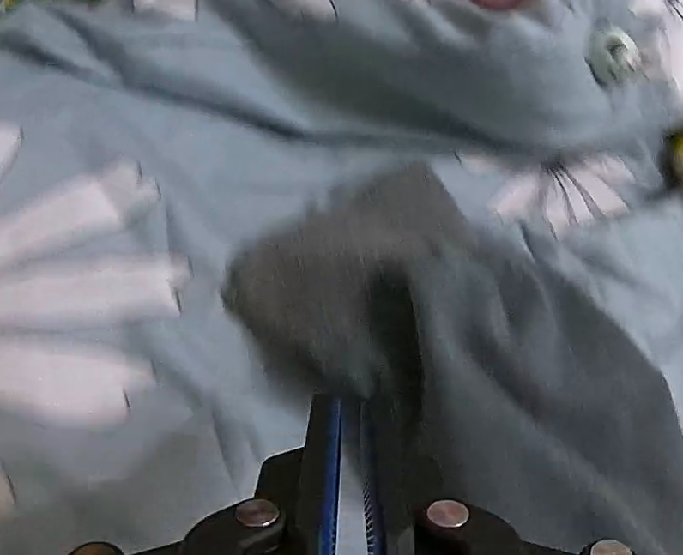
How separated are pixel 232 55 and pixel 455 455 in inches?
7.52

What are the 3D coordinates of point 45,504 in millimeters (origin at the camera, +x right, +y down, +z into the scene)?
(-92, 71, 136)

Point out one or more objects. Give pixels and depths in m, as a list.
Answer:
- grey garment (473, 319): 0.176 m
- blue daisy-print bedspread (9, 113): 0.186 m

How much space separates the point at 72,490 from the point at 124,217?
10.2cm

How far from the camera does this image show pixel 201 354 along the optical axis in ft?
0.58

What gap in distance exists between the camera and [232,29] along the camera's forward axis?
0.723 ft

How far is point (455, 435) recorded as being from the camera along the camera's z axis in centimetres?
16.5

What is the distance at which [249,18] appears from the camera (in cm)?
21.6

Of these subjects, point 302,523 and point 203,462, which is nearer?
point 302,523

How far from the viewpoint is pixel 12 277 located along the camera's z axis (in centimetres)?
16.2

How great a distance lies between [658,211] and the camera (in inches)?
10.14

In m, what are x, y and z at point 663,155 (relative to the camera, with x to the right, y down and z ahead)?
(0.222, -0.083, 0.309)

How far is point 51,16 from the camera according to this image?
20.0 centimetres

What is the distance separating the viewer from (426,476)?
9.0 cm

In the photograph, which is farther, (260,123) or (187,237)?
(260,123)

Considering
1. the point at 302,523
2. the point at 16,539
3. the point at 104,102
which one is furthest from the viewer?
the point at 104,102

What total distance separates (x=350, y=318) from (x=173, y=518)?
0.09m

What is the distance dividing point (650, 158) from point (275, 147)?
0.25 metres
